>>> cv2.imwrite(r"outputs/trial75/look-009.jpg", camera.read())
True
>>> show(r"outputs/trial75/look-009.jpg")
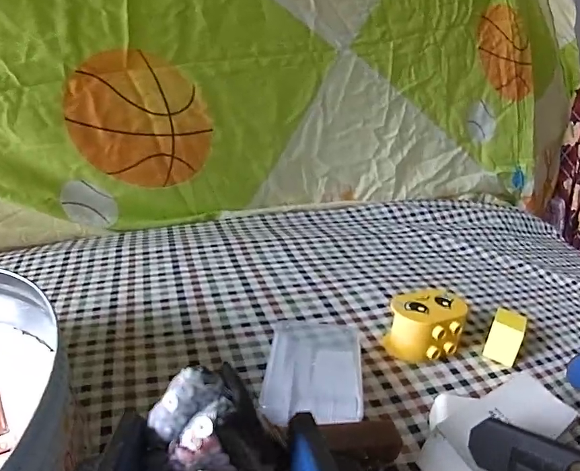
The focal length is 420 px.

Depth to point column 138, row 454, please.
3.6 inches

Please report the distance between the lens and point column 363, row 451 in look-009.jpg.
6.4 inches

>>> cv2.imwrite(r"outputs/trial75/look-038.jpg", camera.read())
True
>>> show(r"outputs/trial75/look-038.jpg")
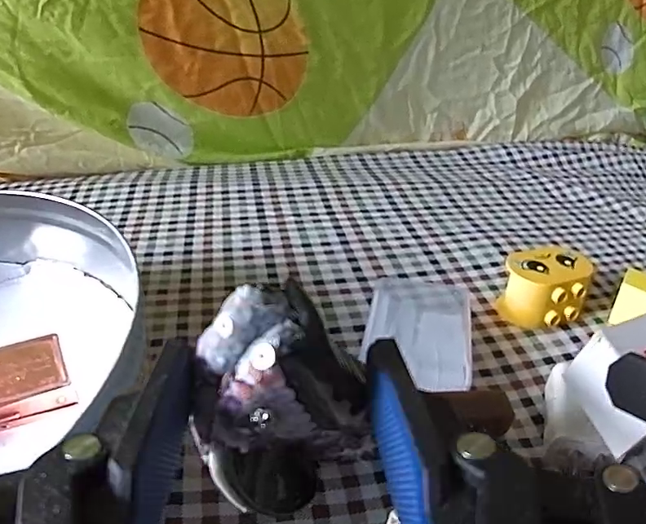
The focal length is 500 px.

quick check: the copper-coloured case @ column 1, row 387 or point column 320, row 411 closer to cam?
point column 320, row 411

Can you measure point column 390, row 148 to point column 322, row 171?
3.7 inches

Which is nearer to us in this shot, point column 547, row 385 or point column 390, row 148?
point column 547, row 385

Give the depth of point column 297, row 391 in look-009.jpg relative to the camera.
7.9 inches

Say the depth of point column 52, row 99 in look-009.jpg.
13.7 inches

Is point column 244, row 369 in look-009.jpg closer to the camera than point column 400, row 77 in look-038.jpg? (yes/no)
yes

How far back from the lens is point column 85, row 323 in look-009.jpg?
10.9 inches

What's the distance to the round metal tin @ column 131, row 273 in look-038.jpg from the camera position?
7.8 inches

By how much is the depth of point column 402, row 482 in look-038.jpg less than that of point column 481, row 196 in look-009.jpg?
20.6 inches

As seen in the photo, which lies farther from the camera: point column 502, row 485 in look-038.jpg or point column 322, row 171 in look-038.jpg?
point column 322, row 171 in look-038.jpg

